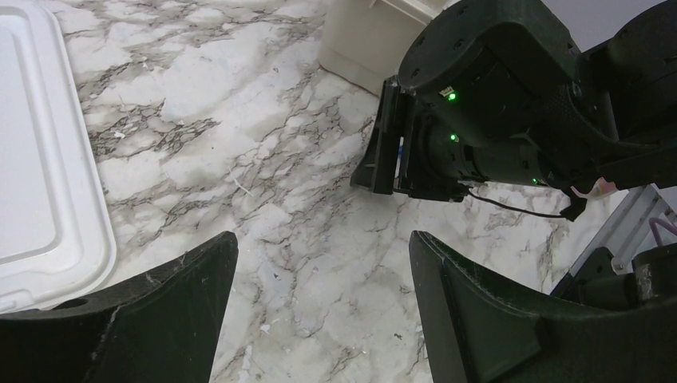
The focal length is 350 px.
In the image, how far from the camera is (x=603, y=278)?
430 millimetres

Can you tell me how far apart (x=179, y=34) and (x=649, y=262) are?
1.842 ft

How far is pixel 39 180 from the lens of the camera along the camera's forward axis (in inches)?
10.56

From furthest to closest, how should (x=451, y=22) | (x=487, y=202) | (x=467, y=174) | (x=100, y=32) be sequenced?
(x=487, y=202), (x=100, y=32), (x=467, y=174), (x=451, y=22)

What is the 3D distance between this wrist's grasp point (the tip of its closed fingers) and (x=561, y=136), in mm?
136

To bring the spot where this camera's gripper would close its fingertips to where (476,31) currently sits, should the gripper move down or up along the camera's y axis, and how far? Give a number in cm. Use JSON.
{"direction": "up", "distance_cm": 9.5}

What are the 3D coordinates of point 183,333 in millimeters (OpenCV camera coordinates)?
(-43, 38, 94)

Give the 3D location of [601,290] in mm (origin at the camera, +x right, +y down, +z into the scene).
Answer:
(316, 115, 416)

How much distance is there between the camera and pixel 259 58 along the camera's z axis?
0.410m

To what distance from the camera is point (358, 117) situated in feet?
1.413

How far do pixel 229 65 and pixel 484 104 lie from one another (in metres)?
0.312

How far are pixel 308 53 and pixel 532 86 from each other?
331mm

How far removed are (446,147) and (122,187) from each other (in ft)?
0.905

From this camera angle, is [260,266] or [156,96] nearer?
[260,266]

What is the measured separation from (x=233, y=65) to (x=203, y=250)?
0.334 meters

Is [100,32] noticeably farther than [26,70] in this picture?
Yes

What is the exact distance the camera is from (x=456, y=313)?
9.4 centimetres

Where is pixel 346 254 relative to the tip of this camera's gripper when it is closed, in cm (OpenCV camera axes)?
(1.3, 4.2, 20.7)

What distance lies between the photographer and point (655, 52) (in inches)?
6.34

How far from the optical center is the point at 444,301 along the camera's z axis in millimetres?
104

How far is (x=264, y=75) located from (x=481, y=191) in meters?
0.314

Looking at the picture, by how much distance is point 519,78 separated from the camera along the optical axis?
167 millimetres

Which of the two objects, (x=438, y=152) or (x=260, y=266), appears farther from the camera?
(x=260, y=266)

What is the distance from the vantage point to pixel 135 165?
0.312 metres

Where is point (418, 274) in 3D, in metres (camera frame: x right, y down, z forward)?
(0.030, 0.031, 0.134)

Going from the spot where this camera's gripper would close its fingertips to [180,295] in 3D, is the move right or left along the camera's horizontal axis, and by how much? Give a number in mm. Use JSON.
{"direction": "left", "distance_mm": 36}

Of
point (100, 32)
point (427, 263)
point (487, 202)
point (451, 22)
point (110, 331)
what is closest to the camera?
point (110, 331)
